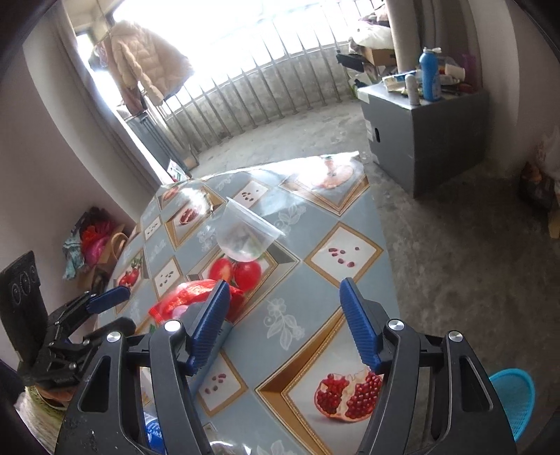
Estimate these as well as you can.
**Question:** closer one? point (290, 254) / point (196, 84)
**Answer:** point (290, 254)

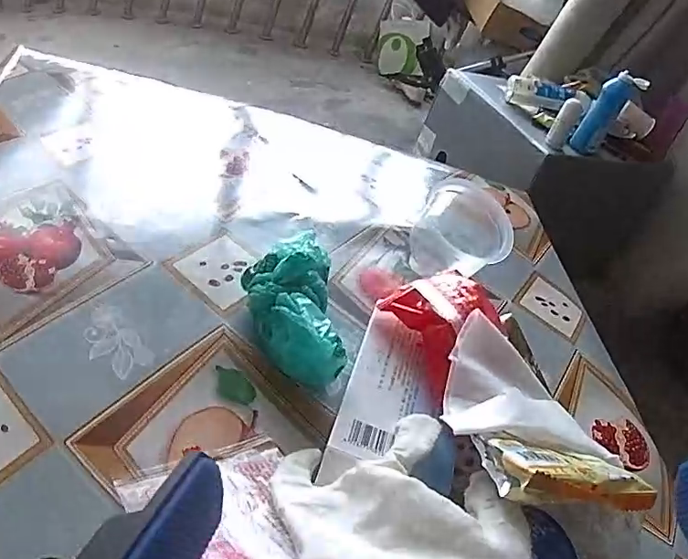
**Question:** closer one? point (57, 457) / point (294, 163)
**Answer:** point (57, 457)

